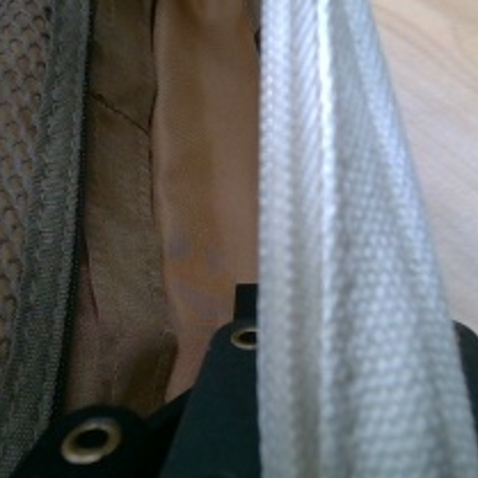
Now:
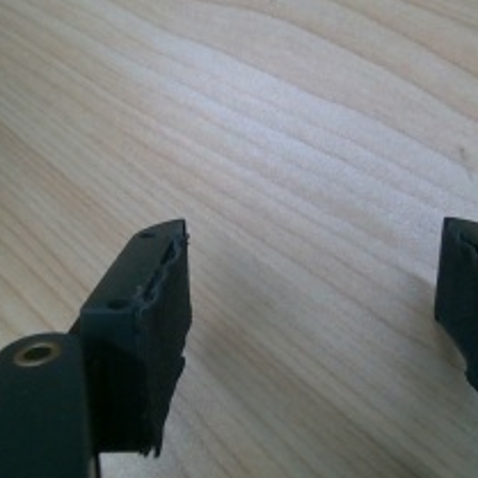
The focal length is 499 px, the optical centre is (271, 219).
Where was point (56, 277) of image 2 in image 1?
out of view
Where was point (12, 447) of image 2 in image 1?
on the gripper
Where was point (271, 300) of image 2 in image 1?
out of view
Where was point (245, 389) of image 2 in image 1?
out of view
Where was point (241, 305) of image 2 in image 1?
out of view
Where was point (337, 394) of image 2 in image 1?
out of view
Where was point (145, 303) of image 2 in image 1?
on the gripper
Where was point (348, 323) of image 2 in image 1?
out of view
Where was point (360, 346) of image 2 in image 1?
out of view
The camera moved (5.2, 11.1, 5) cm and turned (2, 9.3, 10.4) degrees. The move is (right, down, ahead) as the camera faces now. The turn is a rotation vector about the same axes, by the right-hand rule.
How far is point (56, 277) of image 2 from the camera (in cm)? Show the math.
In image 1: out of view, so can't triangulate
Depth by eye: about 12.7 cm
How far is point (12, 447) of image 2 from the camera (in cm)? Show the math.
In image 1: it moves with the camera, so can't triangulate
Depth by eye: about 5.0 cm
